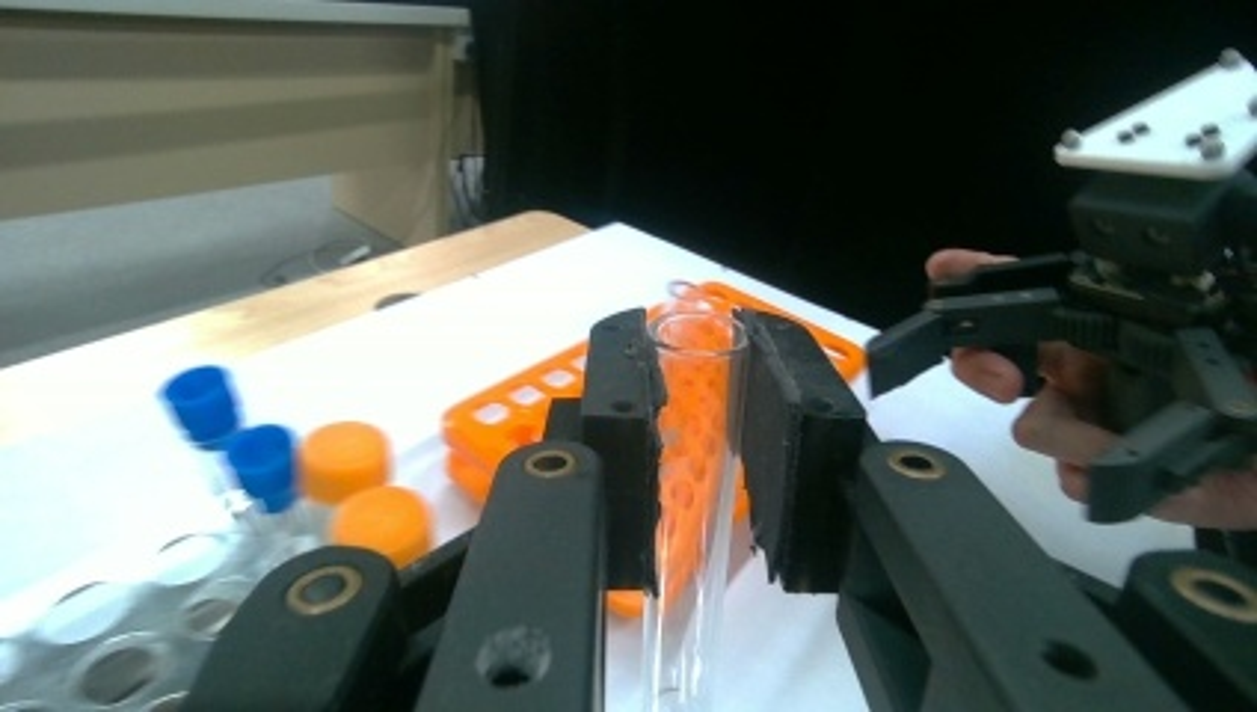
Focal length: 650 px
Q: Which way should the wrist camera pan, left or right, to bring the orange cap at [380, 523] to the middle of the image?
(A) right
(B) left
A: (B)
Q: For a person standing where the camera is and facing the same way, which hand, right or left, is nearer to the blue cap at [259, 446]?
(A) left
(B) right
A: (A)
